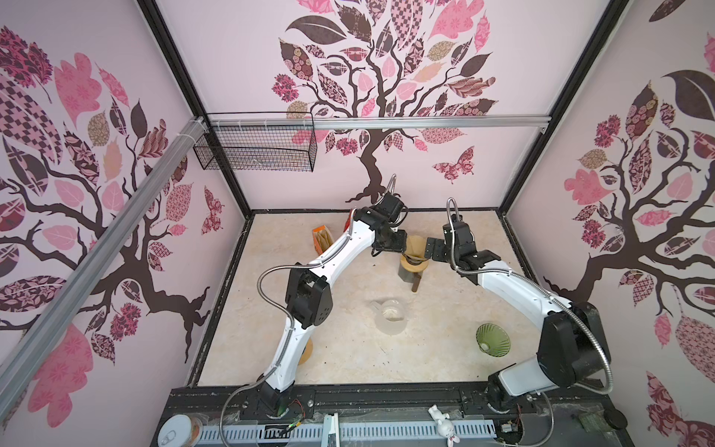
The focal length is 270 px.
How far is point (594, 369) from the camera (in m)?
0.448
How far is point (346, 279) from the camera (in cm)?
100.8
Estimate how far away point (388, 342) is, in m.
0.865
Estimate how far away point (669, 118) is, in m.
0.603
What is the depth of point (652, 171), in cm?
63.2
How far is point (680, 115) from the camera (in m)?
0.580
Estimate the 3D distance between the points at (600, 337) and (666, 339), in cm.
34.4
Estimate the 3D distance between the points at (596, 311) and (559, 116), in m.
0.755
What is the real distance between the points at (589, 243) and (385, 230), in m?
0.639
